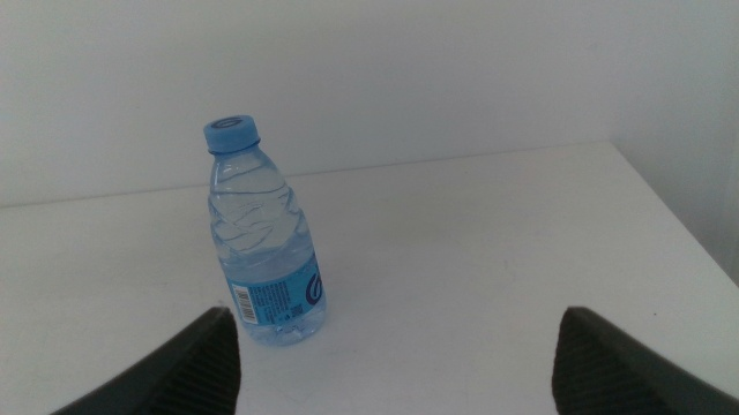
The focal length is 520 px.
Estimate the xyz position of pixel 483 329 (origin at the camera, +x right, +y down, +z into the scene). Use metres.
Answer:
(0.082, 0.088, 0.377)

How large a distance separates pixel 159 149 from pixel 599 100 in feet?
1.738

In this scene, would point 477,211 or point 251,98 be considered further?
point 251,98

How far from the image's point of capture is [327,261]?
1.572 ft

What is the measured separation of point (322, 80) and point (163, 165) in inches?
9.45

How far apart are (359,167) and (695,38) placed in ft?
1.288

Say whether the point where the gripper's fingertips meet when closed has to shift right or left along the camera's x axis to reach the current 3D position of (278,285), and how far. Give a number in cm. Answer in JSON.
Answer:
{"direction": "left", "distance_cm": 6.8}

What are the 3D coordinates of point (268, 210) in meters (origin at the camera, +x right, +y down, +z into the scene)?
(-0.066, 0.002, 0.339)

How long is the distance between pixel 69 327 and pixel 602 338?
454mm

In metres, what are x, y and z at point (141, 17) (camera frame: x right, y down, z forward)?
(-0.250, -0.208, 0.576)

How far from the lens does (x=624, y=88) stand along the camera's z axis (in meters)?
0.585

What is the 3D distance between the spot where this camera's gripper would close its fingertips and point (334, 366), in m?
0.258

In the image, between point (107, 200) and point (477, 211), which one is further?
point (107, 200)

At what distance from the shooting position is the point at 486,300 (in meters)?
0.404

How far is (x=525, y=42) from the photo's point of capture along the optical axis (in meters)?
0.565

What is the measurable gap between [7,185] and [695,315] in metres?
0.791

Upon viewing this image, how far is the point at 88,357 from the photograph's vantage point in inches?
15.82

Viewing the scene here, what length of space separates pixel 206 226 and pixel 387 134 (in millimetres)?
235

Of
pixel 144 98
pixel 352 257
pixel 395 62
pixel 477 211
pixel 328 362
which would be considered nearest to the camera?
pixel 328 362

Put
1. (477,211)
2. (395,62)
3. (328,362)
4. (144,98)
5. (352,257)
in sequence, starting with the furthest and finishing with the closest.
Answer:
(144,98), (395,62), (477,211), (352,257), (328,362)

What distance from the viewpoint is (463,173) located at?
60.2 cm

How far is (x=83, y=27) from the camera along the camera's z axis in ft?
1.919

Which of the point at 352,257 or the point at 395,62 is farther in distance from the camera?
the point at 395,62

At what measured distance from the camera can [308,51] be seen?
584 millimetres

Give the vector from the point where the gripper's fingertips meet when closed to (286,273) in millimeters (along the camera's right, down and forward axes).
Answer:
(-63, 14, 237)

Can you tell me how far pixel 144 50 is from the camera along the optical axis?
594mm

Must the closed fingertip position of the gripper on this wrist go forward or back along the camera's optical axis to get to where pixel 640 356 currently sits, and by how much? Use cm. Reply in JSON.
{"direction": "back", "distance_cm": 2.8}
